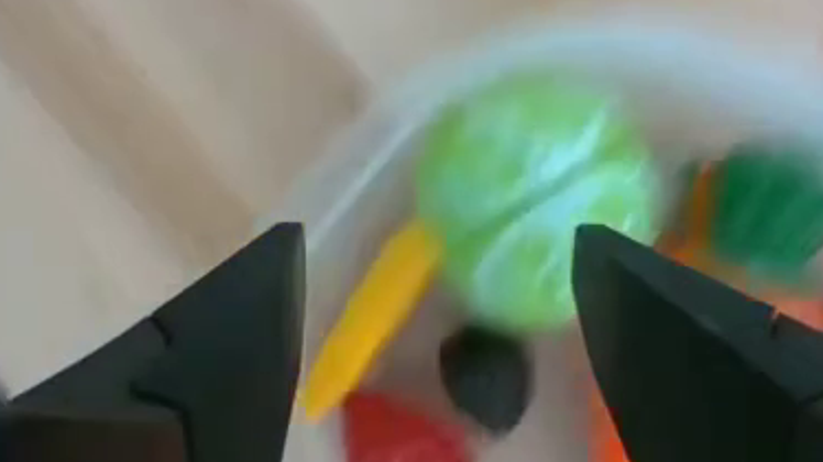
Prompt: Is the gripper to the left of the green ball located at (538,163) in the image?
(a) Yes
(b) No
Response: a

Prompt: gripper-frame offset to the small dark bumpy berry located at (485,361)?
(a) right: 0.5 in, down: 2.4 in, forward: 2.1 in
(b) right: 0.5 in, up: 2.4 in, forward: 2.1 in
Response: a

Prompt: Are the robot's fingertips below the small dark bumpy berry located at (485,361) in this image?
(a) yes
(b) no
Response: b

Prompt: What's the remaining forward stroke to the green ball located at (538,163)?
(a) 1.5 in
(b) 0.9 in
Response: a

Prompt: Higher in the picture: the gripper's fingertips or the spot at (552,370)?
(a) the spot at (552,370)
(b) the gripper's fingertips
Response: b

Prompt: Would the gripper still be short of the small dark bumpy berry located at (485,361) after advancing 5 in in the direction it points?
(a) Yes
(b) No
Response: b

